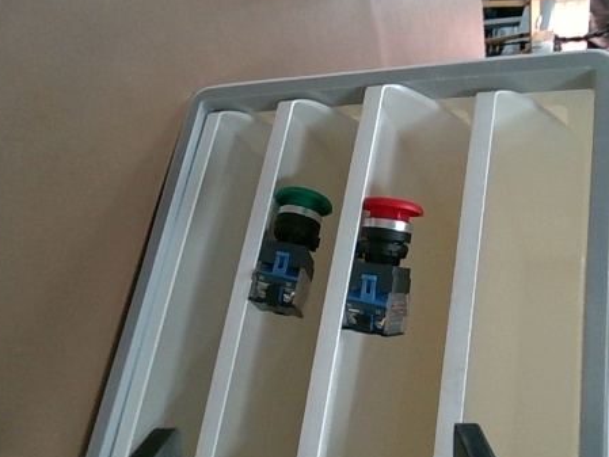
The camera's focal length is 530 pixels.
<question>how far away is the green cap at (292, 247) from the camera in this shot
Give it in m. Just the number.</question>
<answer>0.323</answer>
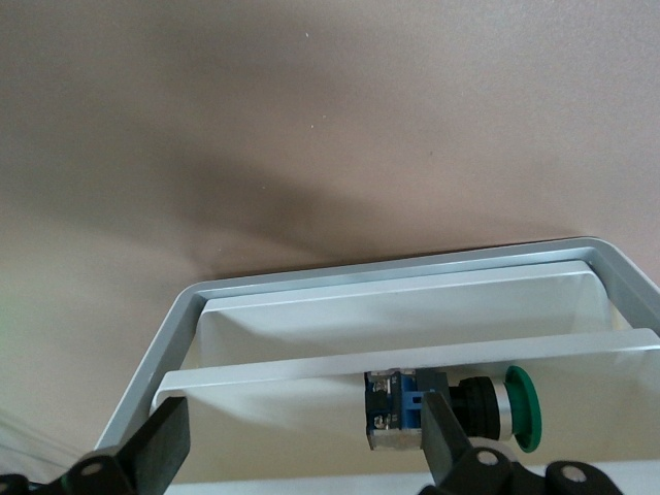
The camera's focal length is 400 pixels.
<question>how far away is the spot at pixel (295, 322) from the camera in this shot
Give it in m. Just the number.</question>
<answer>0.272</answer>
